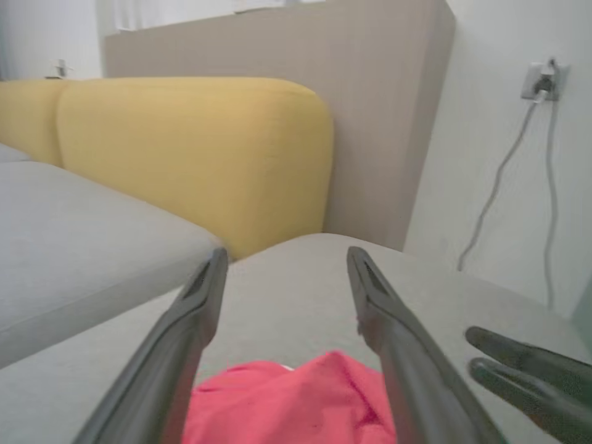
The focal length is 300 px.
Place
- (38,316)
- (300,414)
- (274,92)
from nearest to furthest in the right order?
(300,414) → (38,316) → (274,92)

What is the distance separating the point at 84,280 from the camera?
44.5 centimetres

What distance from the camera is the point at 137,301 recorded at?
473 millimetres

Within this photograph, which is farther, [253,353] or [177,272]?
[177,272]

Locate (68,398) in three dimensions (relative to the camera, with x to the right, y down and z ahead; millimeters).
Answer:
(-190, 148, 231)

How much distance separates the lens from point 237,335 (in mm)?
324

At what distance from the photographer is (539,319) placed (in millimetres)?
461

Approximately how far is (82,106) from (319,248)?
104.6 cm

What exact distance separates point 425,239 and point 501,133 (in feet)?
1.289

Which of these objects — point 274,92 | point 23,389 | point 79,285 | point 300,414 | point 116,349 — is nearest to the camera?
point 300,414

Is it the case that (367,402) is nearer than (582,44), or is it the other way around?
(367,402)

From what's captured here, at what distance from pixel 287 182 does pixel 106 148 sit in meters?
0.703

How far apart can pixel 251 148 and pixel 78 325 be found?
444mm

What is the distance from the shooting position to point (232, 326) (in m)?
0.339

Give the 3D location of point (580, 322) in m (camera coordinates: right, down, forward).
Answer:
(0.787, 0.278, 0.807)

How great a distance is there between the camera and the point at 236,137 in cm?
65.6

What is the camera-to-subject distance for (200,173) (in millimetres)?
736

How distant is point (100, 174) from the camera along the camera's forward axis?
105.8cm

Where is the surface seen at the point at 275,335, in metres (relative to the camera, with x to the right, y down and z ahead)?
(-0.023, 0.127, 0.329)

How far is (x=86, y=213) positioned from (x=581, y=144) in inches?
49.29

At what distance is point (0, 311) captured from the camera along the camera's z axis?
364 millimetres

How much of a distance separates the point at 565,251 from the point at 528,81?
0.492 metres

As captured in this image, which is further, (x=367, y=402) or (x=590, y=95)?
(x=590, y=95)
